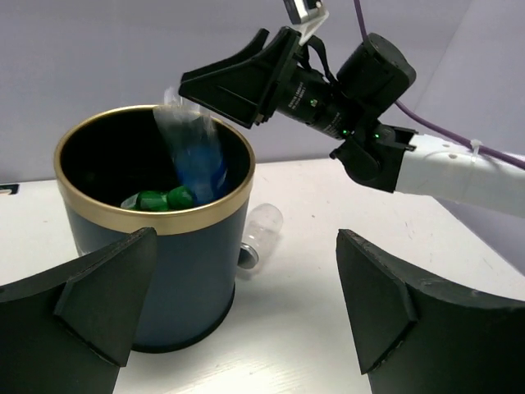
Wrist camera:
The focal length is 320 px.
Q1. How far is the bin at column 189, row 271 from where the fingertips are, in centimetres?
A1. Estimated at 22.7 cm.

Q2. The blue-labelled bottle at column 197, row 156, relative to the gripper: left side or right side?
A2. The answer is left.

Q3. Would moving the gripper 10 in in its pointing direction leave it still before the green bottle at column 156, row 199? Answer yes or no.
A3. No.

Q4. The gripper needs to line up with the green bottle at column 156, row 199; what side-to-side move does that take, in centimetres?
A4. Approximately 12.9 cm left.

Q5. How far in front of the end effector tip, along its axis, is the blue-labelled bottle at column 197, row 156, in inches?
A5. I'd say 8.4 in.

